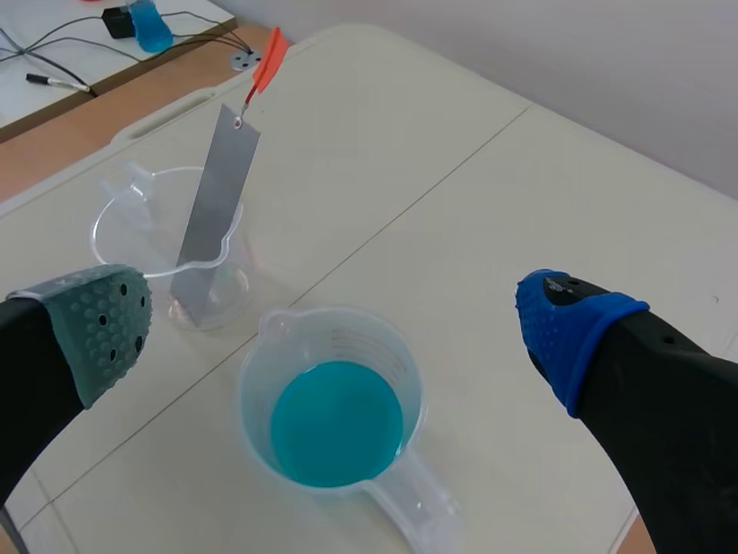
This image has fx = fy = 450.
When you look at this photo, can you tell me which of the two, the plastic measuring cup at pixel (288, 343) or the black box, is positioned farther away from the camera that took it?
the black box
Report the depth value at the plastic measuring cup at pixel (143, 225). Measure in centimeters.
31.6cm
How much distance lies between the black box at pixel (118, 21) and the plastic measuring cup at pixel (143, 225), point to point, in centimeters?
84.3cm
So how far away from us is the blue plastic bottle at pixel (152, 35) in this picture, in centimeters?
89.7cm
